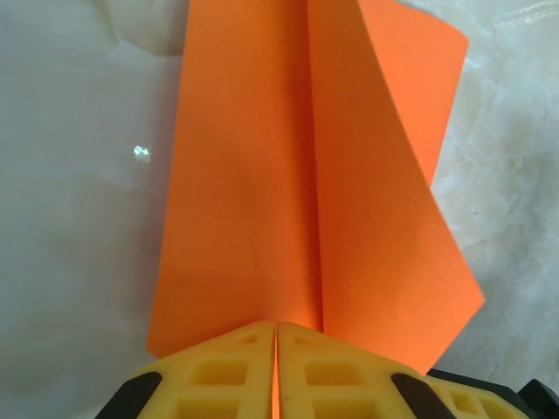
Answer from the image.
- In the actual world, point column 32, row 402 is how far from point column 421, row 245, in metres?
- 0.100 m
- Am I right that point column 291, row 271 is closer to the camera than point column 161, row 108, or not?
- Nope
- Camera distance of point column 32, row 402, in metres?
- 0.075 m
